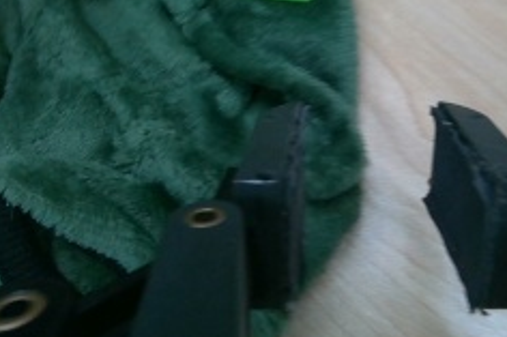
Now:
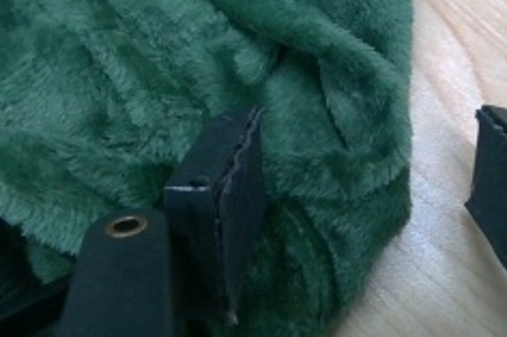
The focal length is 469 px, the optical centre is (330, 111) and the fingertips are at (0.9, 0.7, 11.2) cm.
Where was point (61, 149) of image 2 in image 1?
[80, 171]
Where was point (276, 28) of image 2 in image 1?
[251, 72]
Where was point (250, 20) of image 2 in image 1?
[230, 66]
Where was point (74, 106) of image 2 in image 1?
[89, 138]
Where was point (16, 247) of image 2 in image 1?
[44, 249]
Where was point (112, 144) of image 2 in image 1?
[117, 166]
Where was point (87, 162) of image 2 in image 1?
[99, 182]
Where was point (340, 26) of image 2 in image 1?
[302, 69]
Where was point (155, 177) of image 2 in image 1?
[151, 193]
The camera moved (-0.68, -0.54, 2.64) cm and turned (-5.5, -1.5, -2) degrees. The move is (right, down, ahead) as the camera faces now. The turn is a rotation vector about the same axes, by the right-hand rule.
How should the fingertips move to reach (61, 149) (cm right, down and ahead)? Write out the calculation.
In image 1: (80, 171)
Lens distortion: small
Without the rotation = (80, 171) rotated by (5.5, 1.5, 2) degrees = (96, 117)
Parallax in x = 96 - 61 = 35 px
Pixels from centre = 96 - 330 = -234 px
Depth = (focal length * move right - pixels from centre * move ahead) / parallax = (469 * (-0.68) - (-234) * 2.64) / 35 = (-318.92 - (-617.76)) / 35 = 298.84 / 35 = 8.5 cm
Right of the camera = (x - centre x) * depth / focal length = (61 - 330) * 8.5 / 469 = -4.9 cm
Down from the camera = (y - centre y) * depth / focal length = (149 - 111) * 8.5 / 469 = 0.7 cm
From the fingertips = (right, down, depth) - fingertips = (-4.9, 0.7, 8.5) - (0.9, 0.7, 11.2) = (-5.8, 0.0, -2.7) cm
Between the fingers? no
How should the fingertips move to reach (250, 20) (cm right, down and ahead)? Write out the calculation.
In image 1: (230, 66)
Lens distortion: small
Without the rotation = (230, 66) rotated by (5.5, 1.5, 2) degrees = (244, 17)
Parallax in x = 244 - 250 = -6 px, too small to triangulate
Depth ≈ 10.1 cm
Right of the camera = (x - centre x) * depth / focal length = (250 - 330) * 10.1 / 469 = -1.7 cm
Down from the camera = (y - centre y) * depth / focal length = (20 - 111) * 10.1 / 469 = -2.0 cm
From the fingertips = (right, down, depth) - fingertips = (-1.7, -2.0, 10.1) - (0.9, 0.7, 11.2) = (-2.6, -2.7, -1.1) cm
Between the fingers? no
